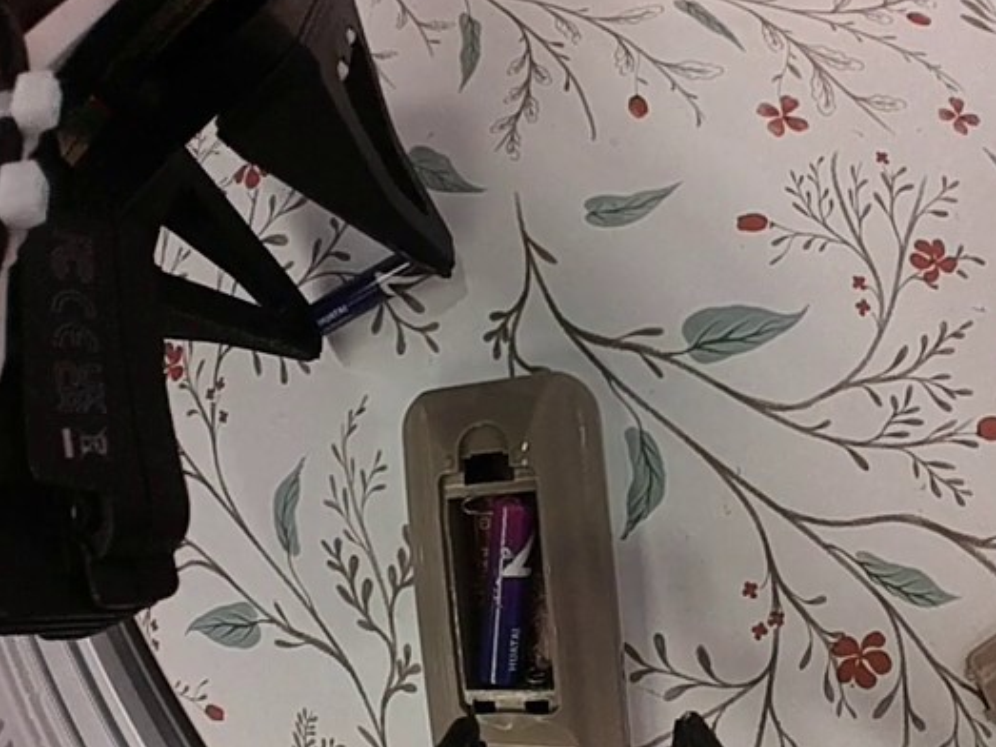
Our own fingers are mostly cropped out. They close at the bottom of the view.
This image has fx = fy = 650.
how far is the hand from the purple-wrapped battery near (507, 624) at the finger tips
a: 51 millimetres b: 21 millimetres c: 32 millimetres
a
